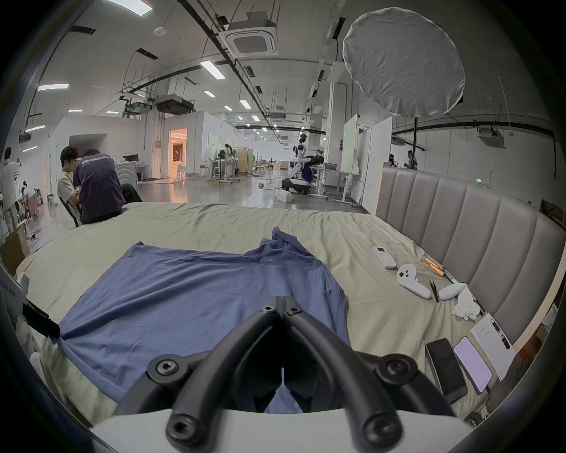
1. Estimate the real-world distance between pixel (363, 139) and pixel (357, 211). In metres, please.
1.68 metres
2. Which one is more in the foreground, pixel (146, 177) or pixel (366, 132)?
pixel (366, 132)
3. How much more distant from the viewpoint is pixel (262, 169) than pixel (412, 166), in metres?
5.31 metres
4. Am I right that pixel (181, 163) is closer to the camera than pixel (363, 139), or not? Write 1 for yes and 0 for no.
0
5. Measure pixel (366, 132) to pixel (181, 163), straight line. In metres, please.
6.93 metres
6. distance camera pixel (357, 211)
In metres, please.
3.17 metres
